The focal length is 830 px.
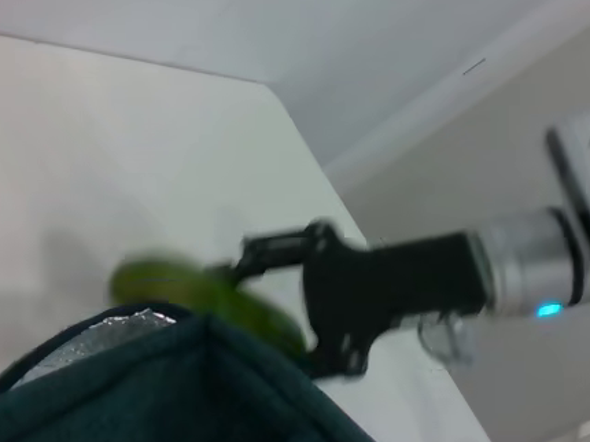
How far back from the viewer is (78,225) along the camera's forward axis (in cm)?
50.2

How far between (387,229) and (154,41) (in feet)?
3.189

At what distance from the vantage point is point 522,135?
146.3 centimetres

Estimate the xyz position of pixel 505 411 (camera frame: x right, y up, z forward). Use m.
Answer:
(0.404, -0.365, 1.596)

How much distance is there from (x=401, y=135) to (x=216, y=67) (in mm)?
679

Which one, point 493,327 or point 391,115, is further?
point 493,327

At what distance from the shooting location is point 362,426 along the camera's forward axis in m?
0.657

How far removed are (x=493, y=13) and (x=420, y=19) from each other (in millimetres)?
160

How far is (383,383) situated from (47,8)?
0.408 meters

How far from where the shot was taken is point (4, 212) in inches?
17.99

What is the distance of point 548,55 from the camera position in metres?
1.419

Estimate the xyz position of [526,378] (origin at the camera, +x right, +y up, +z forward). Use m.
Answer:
(0.435, -0.296, 1.568)

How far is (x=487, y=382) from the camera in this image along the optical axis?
1591 millimetres

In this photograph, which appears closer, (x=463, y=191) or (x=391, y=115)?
(x=391, y=115)

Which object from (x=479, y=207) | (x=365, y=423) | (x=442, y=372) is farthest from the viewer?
(x=479, y=207)

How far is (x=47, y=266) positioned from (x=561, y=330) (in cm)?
124.7

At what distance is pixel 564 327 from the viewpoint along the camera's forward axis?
1.524 metres

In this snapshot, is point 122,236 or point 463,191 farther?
point 463,191

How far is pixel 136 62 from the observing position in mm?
672

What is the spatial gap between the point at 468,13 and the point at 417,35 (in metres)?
0.075

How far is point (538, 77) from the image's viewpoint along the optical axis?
143.1 centimetres

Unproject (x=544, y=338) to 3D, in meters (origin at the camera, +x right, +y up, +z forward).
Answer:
(0.459, -0.217, 1.541)

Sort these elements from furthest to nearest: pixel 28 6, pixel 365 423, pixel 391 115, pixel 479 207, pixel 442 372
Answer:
pixel 479 207, pixel 391 115, pixel 442 372, pixel 365 423, pixel 28 6
